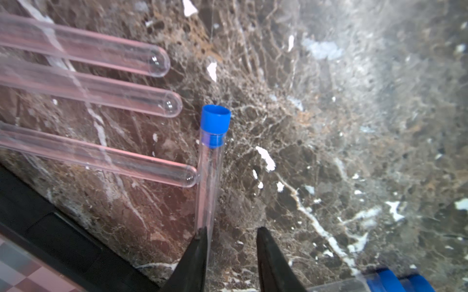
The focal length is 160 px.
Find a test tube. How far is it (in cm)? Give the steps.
Position in the image: (106, 52)
Opposite edges: (80, 61), (87, 31)
Size in the image = √((87 - 80)² + (61 - 31)²) = 31 px
Real size ≈ 1.6 cm
Depth = focal length × real size / size in the image = 160 × 1.6 / 31 = 8.3 cm
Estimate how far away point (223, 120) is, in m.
0.086
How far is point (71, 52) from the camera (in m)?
0.091
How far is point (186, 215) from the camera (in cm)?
13.3
